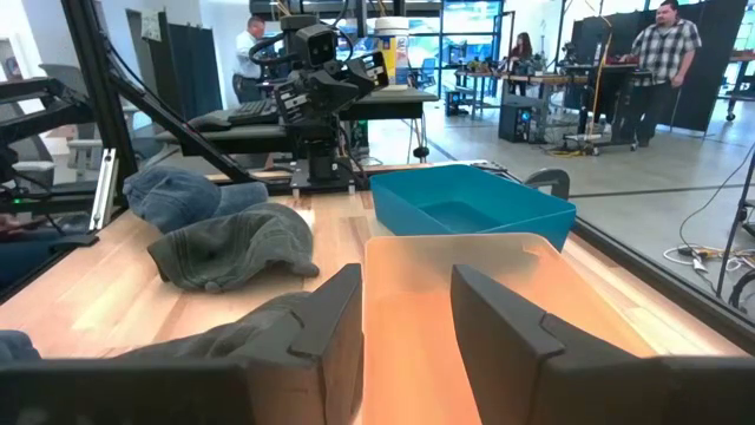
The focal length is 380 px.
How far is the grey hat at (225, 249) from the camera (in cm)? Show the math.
True size ≈ 18.6 cm
Opposite edges: (155, 261), (311, 235)
Apparent size = √((311 - 155)² + (261 - 235)²) = 158 px
Distance = focal length × true size / apparent size = 380 × 18.6 / 158 = 44.7 cm
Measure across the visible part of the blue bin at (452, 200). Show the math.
True size ≈ 27.6 cm
Opposite edges: (373, 195), (575, 214)
Apparent size = √((575 - 373)² + (214 - 195)²) = 203 px
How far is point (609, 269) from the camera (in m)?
0.460
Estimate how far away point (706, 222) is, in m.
2.533
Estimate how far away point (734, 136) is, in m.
4.565
